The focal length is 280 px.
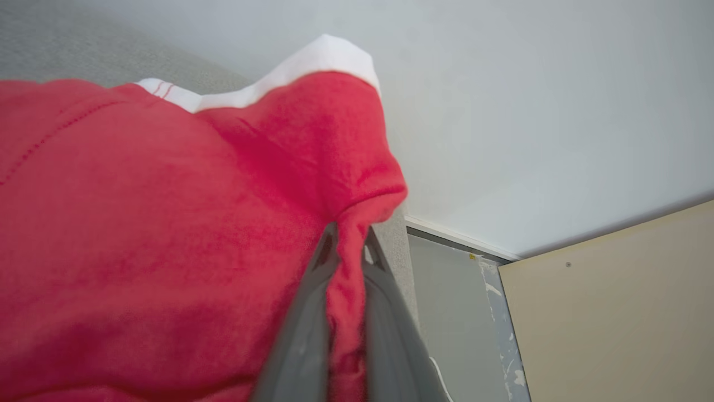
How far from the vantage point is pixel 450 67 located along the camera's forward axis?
356 millimetres

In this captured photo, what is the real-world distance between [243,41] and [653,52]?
1.662ft

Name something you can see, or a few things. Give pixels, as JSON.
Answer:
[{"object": "garment", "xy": [167, 223]}, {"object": "grey floor", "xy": [453, 312]}, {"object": "beige panel", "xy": [613, 307]}]

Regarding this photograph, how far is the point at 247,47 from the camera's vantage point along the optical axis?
323 mm

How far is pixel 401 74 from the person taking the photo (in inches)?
14.18

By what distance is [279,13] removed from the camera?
0.297m

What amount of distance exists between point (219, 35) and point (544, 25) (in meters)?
0.372

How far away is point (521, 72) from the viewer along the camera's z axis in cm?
37.2

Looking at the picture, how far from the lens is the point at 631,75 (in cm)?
36.7

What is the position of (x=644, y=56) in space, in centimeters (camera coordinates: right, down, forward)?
(37.1, -18.8, 34.1)

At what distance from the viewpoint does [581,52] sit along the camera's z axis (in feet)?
1.132

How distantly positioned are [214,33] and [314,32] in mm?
110

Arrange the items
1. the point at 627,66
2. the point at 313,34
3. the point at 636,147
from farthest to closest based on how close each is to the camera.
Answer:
1. the point at 636,147
2. the point at 627,66
3. the point at 313,34

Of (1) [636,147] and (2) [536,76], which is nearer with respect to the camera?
(2) [536,76]

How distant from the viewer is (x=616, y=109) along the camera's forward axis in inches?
16.52

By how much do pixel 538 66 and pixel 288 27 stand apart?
320 mm

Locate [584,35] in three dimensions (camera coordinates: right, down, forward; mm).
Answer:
(274, -200, 328)
